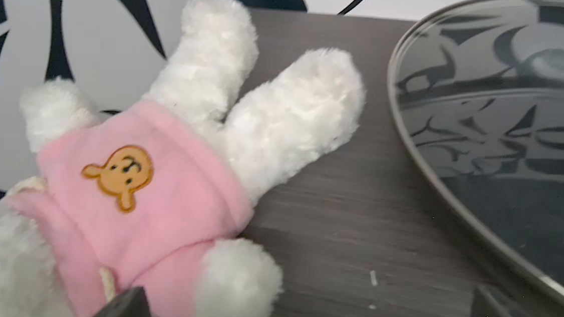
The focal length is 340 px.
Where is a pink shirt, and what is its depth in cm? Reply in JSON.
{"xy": [144, 195], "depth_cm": 18.3}
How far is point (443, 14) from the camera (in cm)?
29.8
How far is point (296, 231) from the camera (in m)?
0.259
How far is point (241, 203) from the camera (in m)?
0.207
